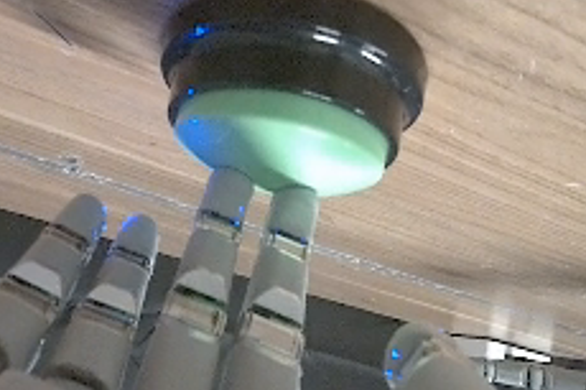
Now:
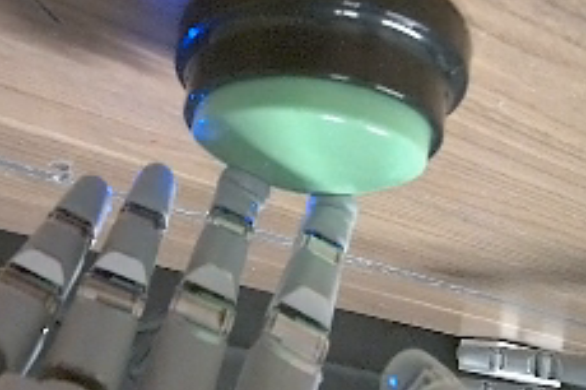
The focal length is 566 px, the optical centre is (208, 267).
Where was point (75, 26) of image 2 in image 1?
[83, 49]
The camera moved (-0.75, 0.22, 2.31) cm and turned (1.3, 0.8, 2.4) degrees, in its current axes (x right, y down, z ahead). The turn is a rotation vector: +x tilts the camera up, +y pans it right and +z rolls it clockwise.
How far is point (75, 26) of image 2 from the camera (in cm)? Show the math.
In image 1: (83, 49)
Lens distortion: small, but non-square pixels can throw off triangulation
Depth by eye ≈ 13.7 cm
